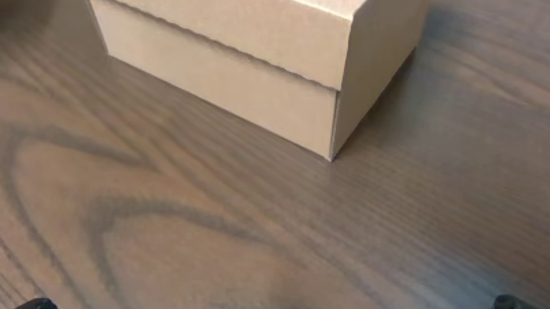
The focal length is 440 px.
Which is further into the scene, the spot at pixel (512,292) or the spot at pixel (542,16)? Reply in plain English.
It's the spot at pixel (542,16).
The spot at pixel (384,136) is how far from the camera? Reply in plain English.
Around 27.6 centimeters.
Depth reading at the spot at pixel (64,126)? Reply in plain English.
It's 28.7 centimeters away.
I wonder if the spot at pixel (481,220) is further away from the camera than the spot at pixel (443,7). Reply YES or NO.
NO
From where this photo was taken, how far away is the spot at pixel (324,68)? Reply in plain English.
Close to 20.8 centimeters.
